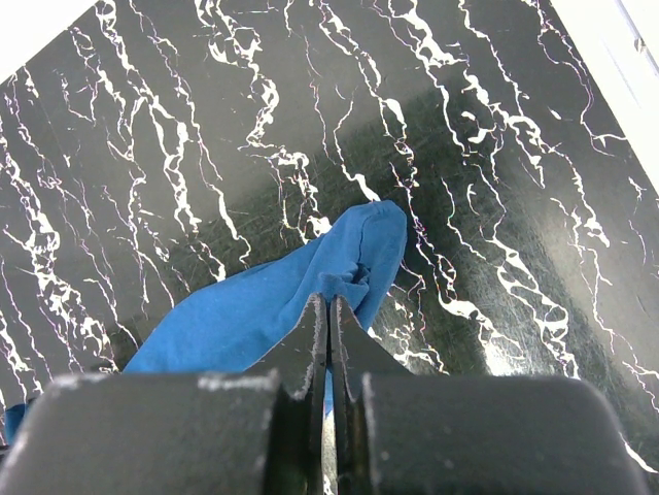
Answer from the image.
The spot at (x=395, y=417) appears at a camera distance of 1.3 in.
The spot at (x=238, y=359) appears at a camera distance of 15.6 in.
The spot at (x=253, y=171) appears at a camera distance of 16.1 in.
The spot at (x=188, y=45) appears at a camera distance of 16.5 in.
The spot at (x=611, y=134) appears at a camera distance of 12.7 in.
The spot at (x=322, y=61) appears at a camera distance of 15.1 in.
